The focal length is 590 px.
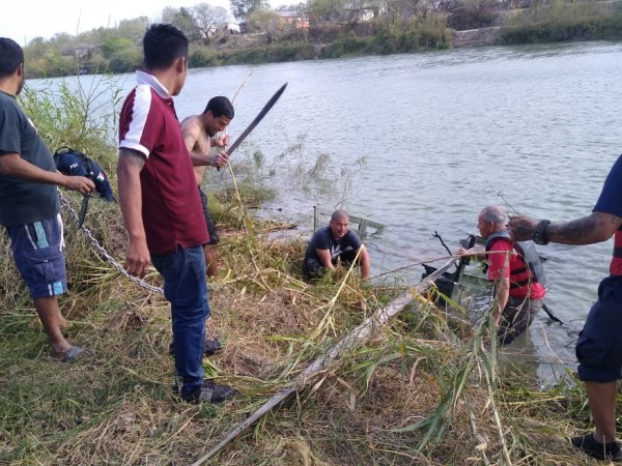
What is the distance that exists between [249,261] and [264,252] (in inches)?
22.1

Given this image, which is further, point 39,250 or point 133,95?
point 39,250

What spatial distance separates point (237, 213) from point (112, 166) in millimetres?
1682

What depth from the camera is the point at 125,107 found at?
271cm

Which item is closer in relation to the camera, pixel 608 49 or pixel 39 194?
pixel 39 194

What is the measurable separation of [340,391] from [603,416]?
1.25 meters

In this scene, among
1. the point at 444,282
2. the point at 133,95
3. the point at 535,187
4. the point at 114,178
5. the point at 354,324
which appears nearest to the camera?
the point at 133,95

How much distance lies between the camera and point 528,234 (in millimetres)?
2859

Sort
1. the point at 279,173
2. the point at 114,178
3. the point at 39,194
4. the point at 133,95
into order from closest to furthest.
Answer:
the point at 133,95 → the point at 39,194 → the point at 114,178 → the point at 279,173

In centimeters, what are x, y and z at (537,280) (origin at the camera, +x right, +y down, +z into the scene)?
(184, 38, 481)

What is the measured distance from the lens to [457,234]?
28.1 feet

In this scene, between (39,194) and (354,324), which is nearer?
(39,194)

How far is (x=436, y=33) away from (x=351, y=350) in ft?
105

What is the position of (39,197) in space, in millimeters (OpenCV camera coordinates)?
(-1567, -207, 3367)

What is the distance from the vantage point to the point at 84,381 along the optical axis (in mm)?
3306

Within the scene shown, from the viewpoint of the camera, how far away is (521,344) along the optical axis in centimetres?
537

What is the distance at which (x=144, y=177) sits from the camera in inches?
108

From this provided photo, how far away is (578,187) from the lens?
9587 millimetres

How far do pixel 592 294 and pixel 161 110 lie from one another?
5446 mm

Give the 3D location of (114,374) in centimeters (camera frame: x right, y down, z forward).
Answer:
(-113, 81, 335)

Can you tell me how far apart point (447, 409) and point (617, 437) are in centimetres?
121

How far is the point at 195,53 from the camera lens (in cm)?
2733

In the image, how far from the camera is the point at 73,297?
447 centimetres
